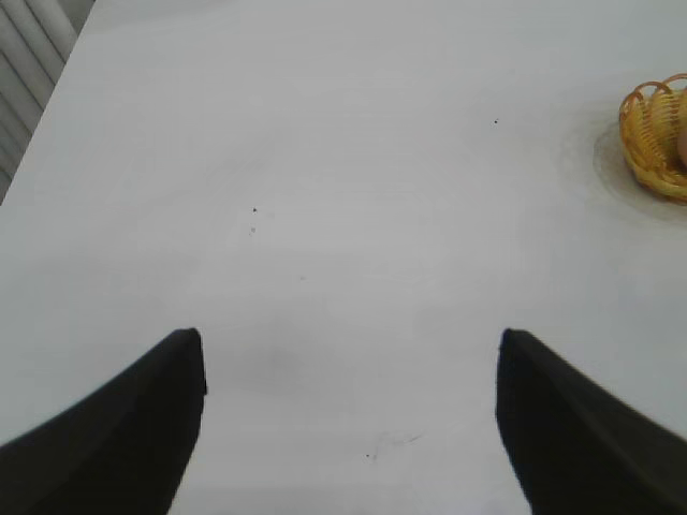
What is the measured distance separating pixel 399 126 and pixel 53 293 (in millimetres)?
293

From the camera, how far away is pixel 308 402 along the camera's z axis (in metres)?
0.34

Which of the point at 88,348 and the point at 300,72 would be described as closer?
the point at 88,348

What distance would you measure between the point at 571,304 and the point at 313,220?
0.620 ft

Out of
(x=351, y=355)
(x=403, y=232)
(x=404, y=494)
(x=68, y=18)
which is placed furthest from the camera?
(x=68, y=18)

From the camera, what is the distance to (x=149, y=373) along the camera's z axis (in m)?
0.10

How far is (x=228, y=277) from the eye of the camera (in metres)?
0.39

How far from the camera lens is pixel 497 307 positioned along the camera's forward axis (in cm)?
37.1

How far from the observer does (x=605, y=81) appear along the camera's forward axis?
0.50 m

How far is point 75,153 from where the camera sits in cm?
45.7

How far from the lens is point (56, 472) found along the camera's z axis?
0.228 ft

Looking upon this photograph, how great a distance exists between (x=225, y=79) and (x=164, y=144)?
9.1 centimetres

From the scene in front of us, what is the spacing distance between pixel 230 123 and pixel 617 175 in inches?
12.54

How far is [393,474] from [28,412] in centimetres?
21.9

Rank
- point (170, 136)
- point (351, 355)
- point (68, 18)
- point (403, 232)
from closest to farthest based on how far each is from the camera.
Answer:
1. point (351, 355)
2. point (403, 232)
3. point (170, 136)
4. point (68, 18)

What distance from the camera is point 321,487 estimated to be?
30.9 cm

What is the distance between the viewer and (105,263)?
39.4 cm

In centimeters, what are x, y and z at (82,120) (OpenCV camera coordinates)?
(-23.1, -10.5, 48.0)

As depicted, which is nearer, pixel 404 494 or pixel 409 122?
pixel 404 494

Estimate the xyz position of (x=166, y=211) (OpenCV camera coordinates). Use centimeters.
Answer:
(-13.9, -2.4, 42.1)

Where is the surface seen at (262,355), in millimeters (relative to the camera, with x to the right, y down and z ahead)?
(-56, 72, 354)

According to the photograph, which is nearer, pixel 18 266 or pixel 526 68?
pixel 18 266

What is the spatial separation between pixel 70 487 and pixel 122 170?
0.41 metres
